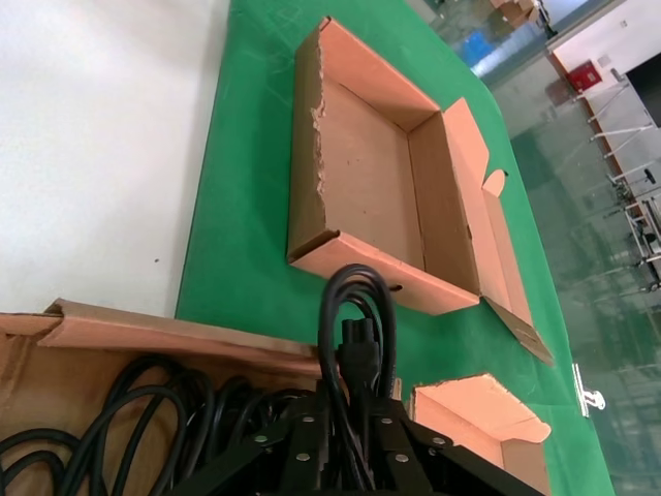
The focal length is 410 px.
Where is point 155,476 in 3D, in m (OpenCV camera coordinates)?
(-0.082, 0.106, 0.186)

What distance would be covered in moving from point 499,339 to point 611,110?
5.933 metres

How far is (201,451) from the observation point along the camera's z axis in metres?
0.181

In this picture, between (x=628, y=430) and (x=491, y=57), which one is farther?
(x=491, y=57)

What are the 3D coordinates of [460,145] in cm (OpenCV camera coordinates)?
(16.5, -13.5, 52.0)

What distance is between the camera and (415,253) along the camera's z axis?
409 millimetres

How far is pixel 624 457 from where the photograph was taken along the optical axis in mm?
2118

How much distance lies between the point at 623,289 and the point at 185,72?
155.41 inches

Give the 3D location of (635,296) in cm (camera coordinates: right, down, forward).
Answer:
(261.3, 39.8, 344.7)

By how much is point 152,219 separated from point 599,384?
275.7 cm

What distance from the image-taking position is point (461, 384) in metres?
0.284

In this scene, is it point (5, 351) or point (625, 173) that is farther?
point (625, 173)

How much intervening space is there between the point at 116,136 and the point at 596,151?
5.776 metres

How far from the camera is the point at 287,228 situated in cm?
30.6

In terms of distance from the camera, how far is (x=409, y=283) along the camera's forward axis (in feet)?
1.044

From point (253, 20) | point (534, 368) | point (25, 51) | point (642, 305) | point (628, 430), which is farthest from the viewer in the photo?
point (642, 305)

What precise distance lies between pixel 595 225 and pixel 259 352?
13.651 feet

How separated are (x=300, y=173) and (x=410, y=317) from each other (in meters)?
0.161

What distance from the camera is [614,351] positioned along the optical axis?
8.767 feet

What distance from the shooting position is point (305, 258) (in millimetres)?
283

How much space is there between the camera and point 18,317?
147mm

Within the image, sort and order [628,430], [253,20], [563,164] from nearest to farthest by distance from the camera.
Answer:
[253,20], [628,430], [563,164]

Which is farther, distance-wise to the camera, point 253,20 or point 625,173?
point 625,173
